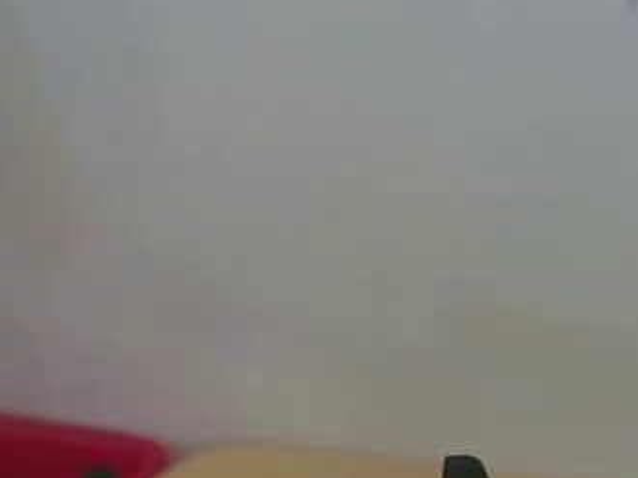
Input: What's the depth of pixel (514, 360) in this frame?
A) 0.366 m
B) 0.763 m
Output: A)
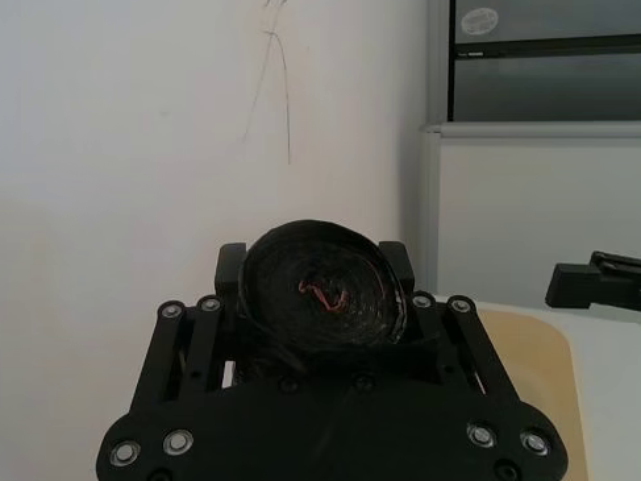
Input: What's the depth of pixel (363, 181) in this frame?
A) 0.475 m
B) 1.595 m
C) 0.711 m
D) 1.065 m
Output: C)
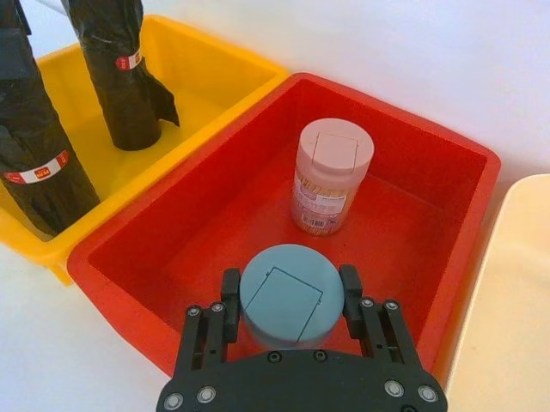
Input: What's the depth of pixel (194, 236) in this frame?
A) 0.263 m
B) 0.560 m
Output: A)
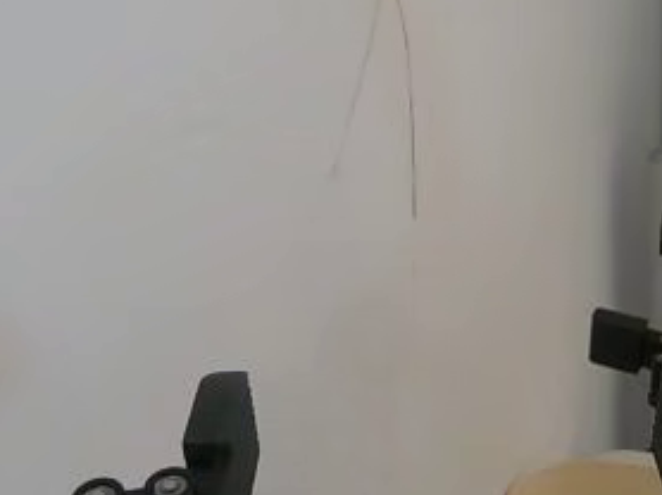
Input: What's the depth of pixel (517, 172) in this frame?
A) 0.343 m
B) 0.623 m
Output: B)
